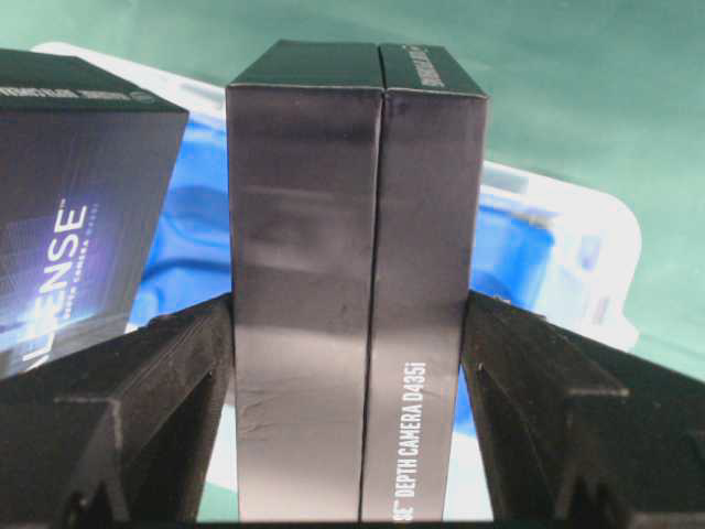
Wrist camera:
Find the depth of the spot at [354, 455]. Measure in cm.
I'd estimate 15.6 cm.
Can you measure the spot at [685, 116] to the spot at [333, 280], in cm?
Around 39.8 cm.
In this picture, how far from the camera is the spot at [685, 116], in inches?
About 18.0 in.
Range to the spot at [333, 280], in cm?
Roughly 13.9 cm from the viewpoint.
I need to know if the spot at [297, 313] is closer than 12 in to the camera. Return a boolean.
true
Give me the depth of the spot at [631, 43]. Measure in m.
It's about 0.457 m away.
